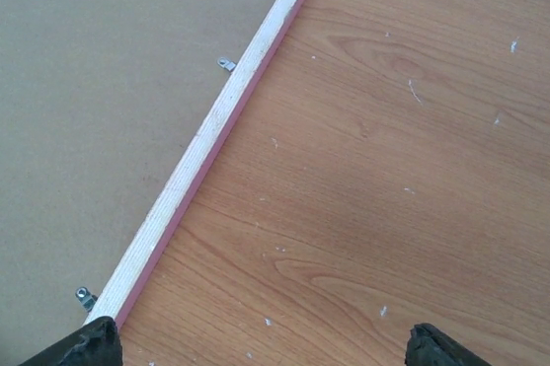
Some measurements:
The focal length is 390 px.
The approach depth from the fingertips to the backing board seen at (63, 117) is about 8.2 inches.
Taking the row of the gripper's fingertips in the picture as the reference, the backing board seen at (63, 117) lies above it.
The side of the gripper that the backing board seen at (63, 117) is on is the left.
